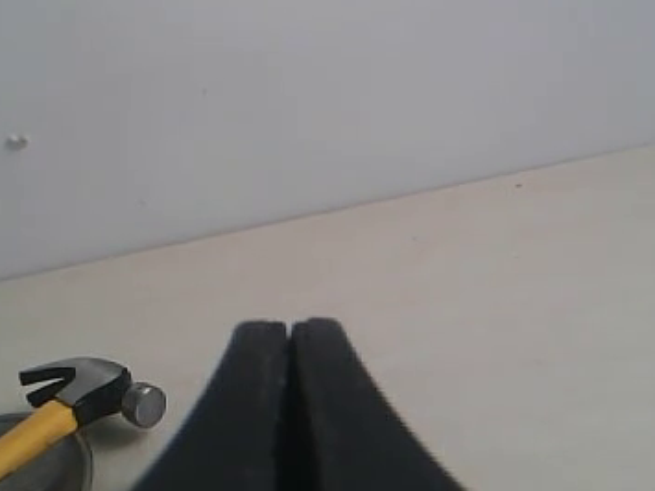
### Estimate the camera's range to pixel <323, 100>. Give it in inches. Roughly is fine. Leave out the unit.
27

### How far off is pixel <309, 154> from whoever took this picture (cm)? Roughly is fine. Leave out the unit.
72

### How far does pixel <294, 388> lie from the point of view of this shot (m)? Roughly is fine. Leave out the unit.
0.10

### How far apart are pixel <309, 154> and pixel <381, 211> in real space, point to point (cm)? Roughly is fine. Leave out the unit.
7

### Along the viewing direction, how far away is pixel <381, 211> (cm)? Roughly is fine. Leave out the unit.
72

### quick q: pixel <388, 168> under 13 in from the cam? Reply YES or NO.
NO.

